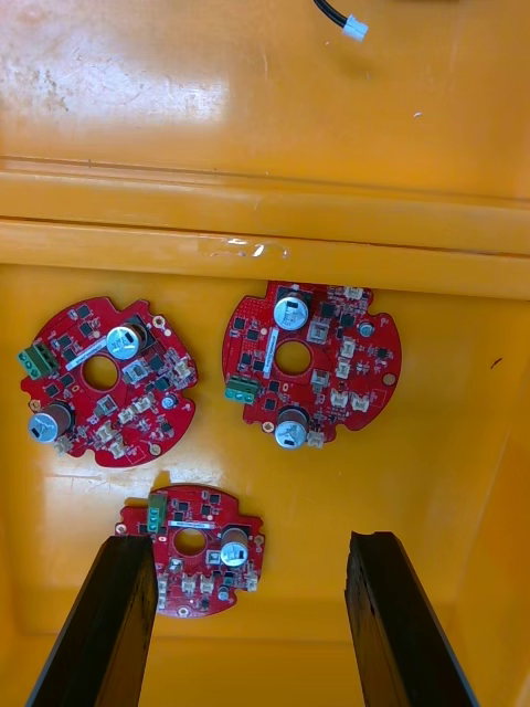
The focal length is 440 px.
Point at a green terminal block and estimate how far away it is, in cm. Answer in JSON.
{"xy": [38, 361], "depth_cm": 21.7}
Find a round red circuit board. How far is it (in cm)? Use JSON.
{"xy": [353, 365], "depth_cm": 21.8}
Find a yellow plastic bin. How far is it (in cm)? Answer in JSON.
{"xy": [190, 162], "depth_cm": 20.0}
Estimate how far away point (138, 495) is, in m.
0.261
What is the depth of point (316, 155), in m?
0.199
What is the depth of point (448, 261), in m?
0.151
